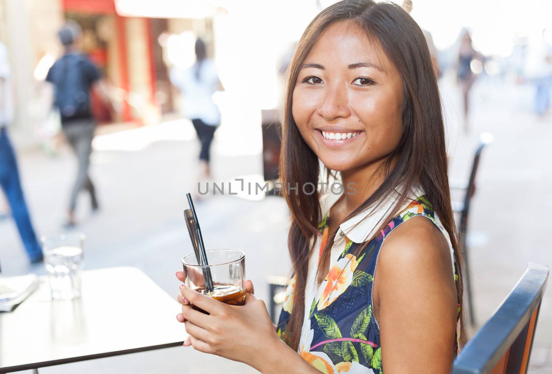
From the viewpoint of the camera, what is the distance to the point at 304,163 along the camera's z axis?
66.8 inches

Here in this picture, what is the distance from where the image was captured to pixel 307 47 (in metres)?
1.40

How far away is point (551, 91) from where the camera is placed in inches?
556

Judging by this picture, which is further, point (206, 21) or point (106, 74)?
point (206, 21)

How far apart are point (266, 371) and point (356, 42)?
2.54 feet

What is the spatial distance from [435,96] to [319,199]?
0.55 meters

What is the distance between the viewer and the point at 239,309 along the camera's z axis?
1148 millimetres

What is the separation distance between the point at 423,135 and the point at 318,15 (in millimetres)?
428

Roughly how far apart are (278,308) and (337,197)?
1.31 meters

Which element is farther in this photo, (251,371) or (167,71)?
(167,71)

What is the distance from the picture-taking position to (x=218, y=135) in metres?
12.6

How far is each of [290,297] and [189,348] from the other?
1868 millimetres

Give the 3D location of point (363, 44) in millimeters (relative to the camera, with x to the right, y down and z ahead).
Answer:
(207, -338, 1287)

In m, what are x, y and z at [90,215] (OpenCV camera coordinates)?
(-2.13, 0.32, 6.23)

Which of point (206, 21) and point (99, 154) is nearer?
point (99, 154)

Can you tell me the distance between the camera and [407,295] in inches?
41.7

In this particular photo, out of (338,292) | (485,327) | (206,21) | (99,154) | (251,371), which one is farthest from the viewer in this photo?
(206,21)

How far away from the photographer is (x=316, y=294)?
4.62ft

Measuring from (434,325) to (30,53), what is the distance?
1182 centimetres

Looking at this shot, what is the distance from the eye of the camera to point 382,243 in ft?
3.89

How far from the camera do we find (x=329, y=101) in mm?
1332

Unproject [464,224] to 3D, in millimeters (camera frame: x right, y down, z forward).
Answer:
(991, 200, 2865)

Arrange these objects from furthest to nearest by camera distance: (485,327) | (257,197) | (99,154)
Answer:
(99,154)
(257,197)
(485,327)
